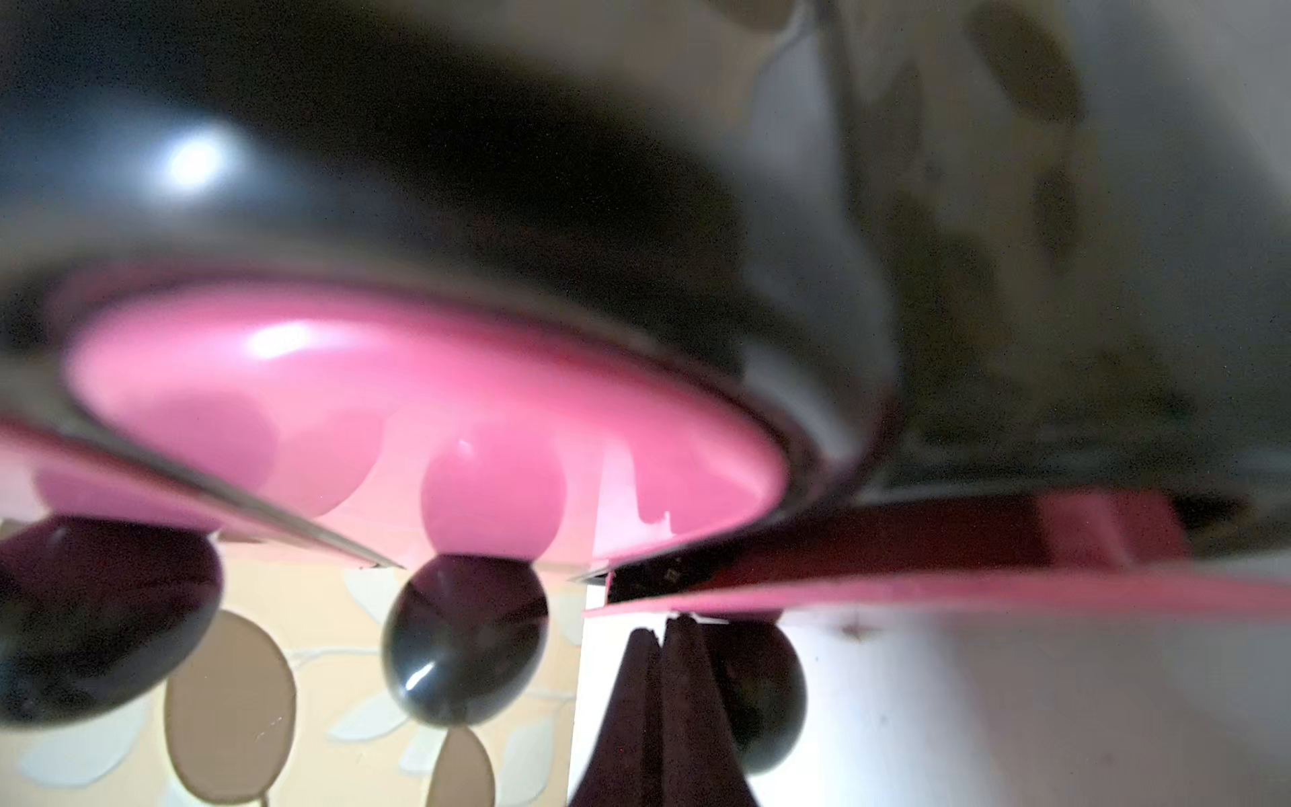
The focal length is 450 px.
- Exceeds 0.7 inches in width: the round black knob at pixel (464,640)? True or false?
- True
